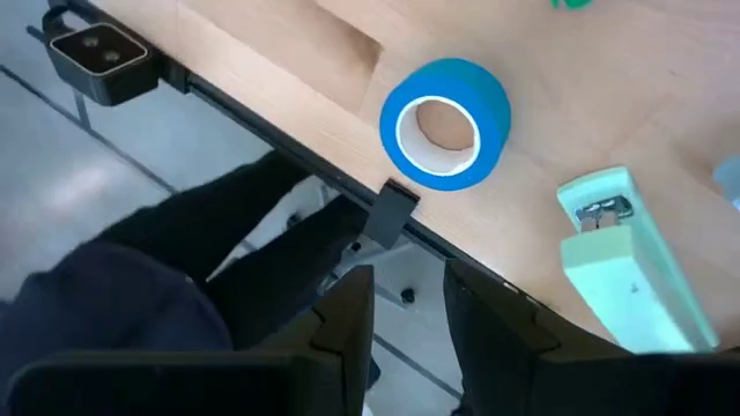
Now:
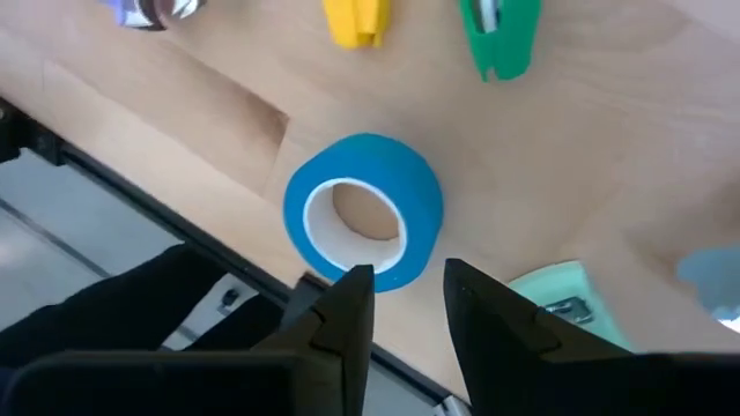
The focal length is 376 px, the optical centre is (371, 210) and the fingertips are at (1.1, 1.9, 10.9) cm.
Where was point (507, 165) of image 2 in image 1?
[570, 83]
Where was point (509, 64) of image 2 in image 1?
out of view
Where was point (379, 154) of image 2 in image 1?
[462, 75]
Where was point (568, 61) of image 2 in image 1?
out of view
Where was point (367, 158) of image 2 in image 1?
[451, 79]
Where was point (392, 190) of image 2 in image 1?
[471, 106]
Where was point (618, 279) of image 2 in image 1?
[659, 181]
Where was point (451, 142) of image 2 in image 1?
[522, 65]
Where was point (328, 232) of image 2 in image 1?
[414, 143]
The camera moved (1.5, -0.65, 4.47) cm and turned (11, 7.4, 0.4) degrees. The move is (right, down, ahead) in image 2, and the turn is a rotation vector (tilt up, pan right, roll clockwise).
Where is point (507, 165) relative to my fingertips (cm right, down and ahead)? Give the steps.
Same point in image 1: (570, 83)
Lens distortion: small
With the camera's turn undone = (570, 83) rotated by (-11, -7.4, -0.4) degrees = (504, 163)
Parallax in x = 504 - 507 = -3 px, too small to triangulate
Depth by eye ≈ 14.2 cm
Right of the camera = (x - centre x) × depth / focal length = (507 - 371) × 14.2 / 376 = 5.1 cm
Down from the camera = (y - centre y) × depth / focal length = (165 - 210) × 14.2 / 376 = -1.7 cm
Offset = (right, down, depth) - fingertips = (5.1, -1.7, 14.2) - (1.1, 1.9, 10.9) = (4.0, -3.6, 3.3) cm
Between the fingers? no
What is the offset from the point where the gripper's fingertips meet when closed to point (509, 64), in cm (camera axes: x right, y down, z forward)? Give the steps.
Same point in image 1: out of view, so can't triangulate
Depth by eye ≈ 11.2 cm
Right of the camera = (x - centre x) × depth / focal length = (509 - 371) × 11.2 / 376 = 4.1 cm
Down from the camera = (y - centre y) × depth / focal length = (64 - 210) × 11.2 / 376 = -4.3 cm
Offset = (right, down, depth) - fingertips = (4.1, -4.3, 11.2) - (1.1, 1.9, 10.9) = (3.0, -6.2, 0.3) cm
Between the fingers? no
